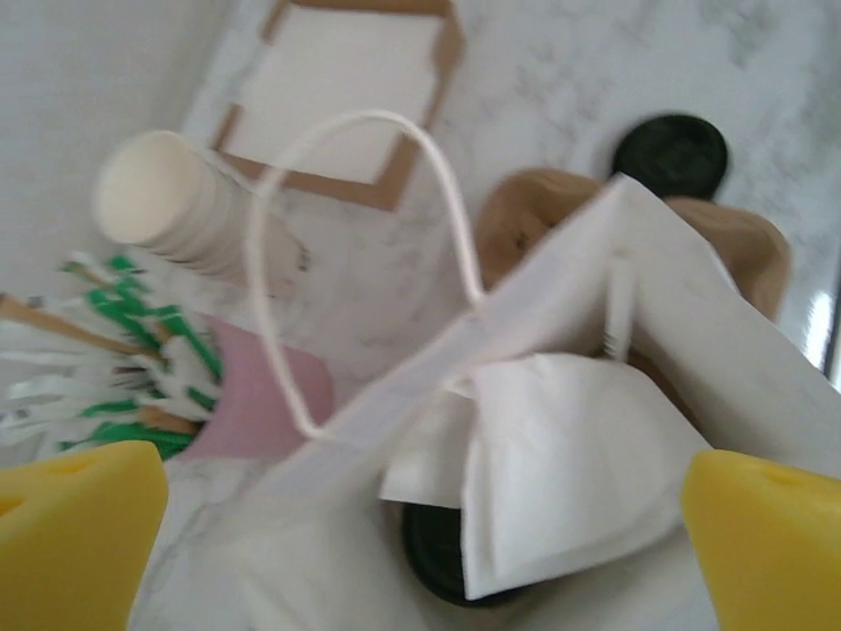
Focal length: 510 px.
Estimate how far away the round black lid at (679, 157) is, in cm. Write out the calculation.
Physical size: about 8.1 cm
Edges: (628, 133), (723, 178)
Apparent size = sqrt((723 - 628)^2 + (178 - 133)^2) = 105 px
Depth = focal length * physical size / apparent size = 510 * 8.1 / 105 = 39.3 cm
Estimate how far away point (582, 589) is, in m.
0.251
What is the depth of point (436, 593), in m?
0.299
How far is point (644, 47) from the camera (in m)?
0.481
